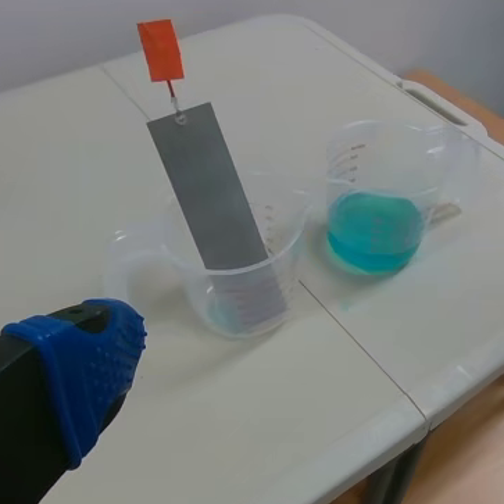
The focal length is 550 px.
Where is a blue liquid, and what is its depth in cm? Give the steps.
Position in the image: (376, 231)
Endpoints: (328, 233), (422, 233)
Size in pixels = 422 - 328 = 94 px
True size ≈ 7.4 cm
Depth = focal length × true size / size in pixels = 550 × 7.4 / 94 = 43.3 cm
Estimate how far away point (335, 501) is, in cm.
54.8
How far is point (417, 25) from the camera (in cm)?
101.0
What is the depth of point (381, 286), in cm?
42.7
